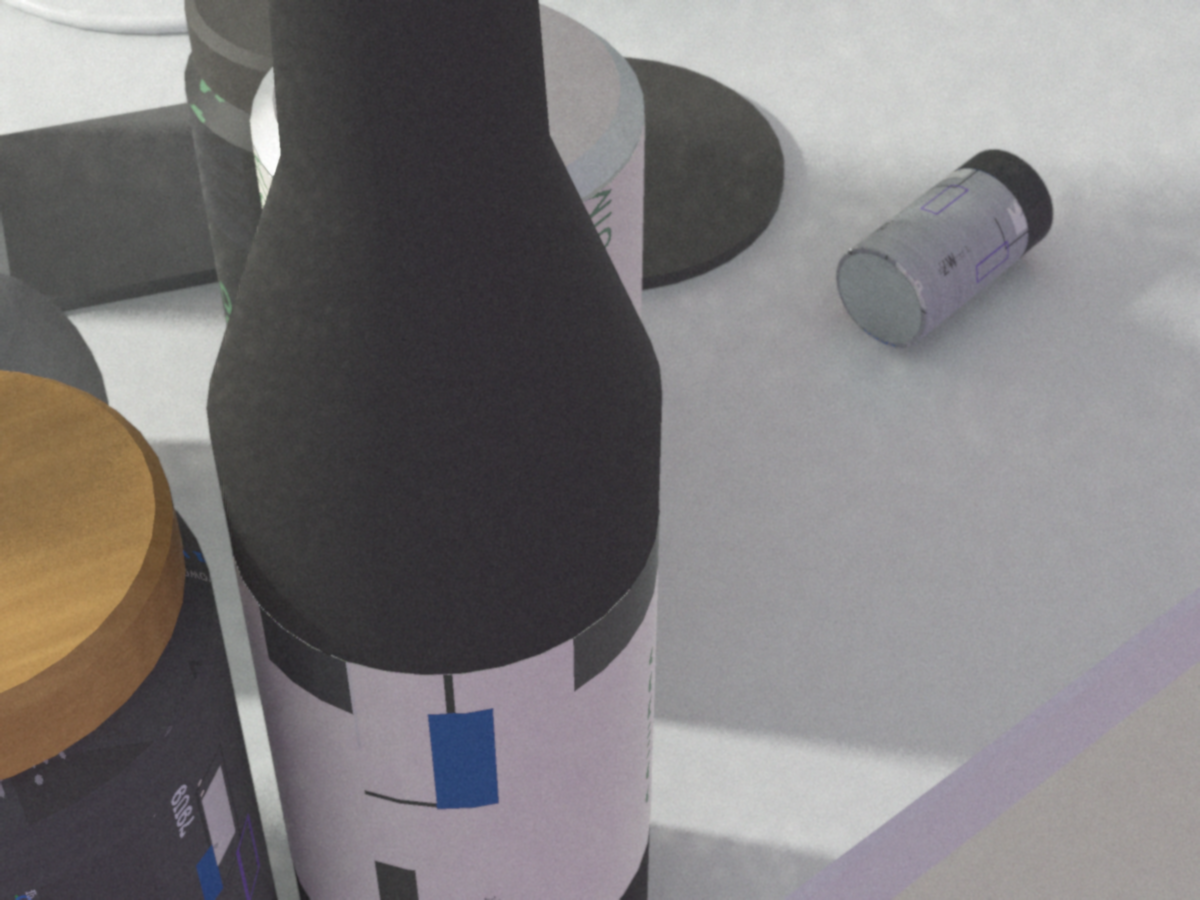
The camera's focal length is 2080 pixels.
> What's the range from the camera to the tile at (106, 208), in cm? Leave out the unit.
50.9
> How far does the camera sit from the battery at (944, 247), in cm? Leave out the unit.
46.8
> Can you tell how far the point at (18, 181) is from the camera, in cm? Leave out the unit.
51.6
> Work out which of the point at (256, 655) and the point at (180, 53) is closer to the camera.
point at (256, 655)
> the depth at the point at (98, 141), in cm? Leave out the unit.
52.7
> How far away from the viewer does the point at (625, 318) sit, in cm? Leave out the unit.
26.3
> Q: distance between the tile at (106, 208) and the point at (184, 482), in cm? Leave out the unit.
9.3
